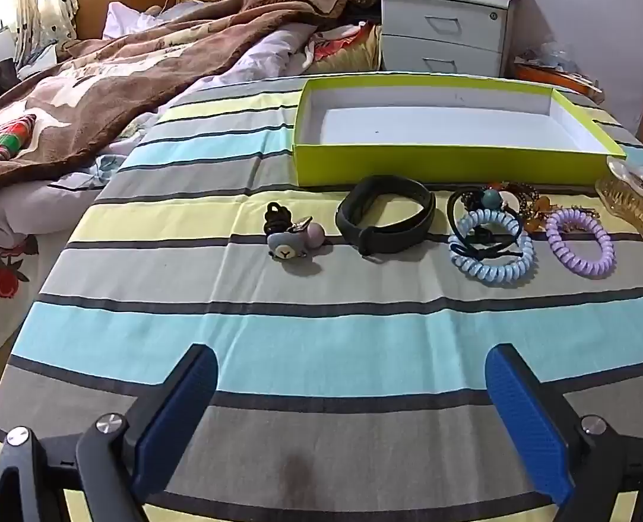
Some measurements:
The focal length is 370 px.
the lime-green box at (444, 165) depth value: 24.0 cm
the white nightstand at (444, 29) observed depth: 87.0 cm
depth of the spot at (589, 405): 12.8 cm
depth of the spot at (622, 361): 13.8 cm
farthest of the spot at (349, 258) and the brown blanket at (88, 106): The brown blanket at (88, 106)
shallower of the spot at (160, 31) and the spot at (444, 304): The spot at (444, 304)
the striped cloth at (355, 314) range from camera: 18.2 cm
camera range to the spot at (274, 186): 25.9 cm
